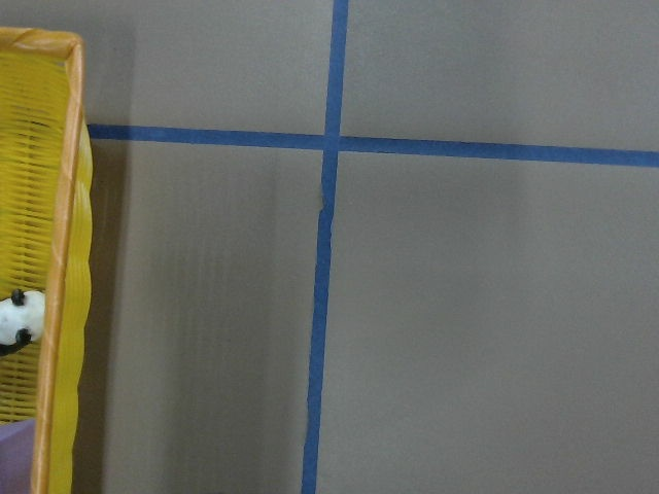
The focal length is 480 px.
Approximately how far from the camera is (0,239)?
0.326 metres

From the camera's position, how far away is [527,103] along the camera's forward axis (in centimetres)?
31.7

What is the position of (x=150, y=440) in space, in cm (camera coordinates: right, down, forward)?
(-12.5, 13.6, 33.1)

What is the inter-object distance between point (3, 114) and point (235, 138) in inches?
6.19

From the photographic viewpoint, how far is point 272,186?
1.072 ft

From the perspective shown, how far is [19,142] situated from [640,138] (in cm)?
41.8

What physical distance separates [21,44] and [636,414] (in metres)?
0.440

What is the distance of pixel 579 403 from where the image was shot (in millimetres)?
316

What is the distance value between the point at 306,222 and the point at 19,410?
23.6 centimetres

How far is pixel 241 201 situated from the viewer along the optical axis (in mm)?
328

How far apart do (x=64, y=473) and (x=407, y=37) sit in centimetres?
35.7

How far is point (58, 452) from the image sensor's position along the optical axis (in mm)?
279

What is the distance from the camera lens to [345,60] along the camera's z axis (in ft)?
1.063

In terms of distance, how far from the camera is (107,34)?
13.08 inches

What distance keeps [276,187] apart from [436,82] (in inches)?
5.08

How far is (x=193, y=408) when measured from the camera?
1.082ft

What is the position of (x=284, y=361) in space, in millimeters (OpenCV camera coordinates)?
(-32, 80, 327)

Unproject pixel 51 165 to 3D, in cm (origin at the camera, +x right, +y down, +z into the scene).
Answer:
(-19.0, -5.5, 32.5)
